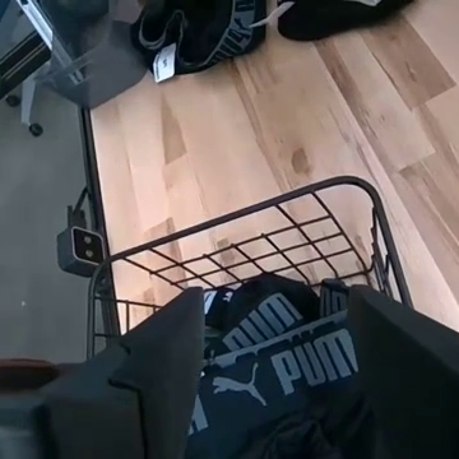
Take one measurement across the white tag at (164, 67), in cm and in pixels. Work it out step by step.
Actual size: about 4.0 cm
Edges: (164, 47), (164, 79)
Size in pixels = 79 - 47 = 32 px
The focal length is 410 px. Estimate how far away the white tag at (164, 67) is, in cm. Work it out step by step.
Distance from the camera = focal length * actual size / size in pixels = 410 * 4.0 / 32 = 51.2 cm
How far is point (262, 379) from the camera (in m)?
0.243
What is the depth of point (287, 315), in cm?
27.4
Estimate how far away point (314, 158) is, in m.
0.401
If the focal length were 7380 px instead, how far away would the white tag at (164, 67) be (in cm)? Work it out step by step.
Distance from the camera = focal length * actual size / size in pixels = 7380 * 4.0 / 32 = 922.5 cm
